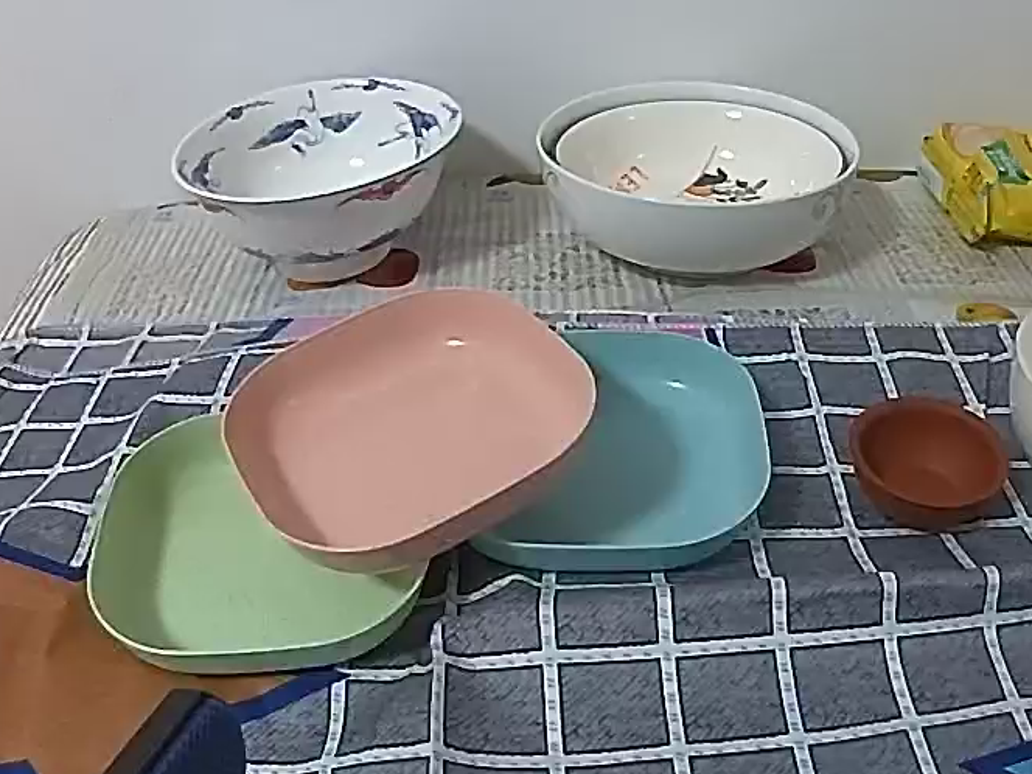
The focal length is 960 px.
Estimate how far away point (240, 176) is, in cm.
57.2
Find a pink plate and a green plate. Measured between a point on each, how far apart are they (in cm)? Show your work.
Pink plate: pixel (406, 429), depth ≈ 40.2 cm
Green plate: pixel (198, 583), depth ≈ 36.0 cm
Gap in the image plane ≈ 10.3 cm
Depth gap = 40.2 - 36.0 = 4.2 cm
Total distance = sqrt(gap in the image plane^2 + depth gap^2) = sqrt(10.3^2 + 4.2^2) = 11.1 cm
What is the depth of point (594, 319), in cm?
50.1
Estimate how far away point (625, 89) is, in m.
0.628
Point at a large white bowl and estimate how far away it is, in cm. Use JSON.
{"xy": [673, 233], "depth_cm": 50.7}
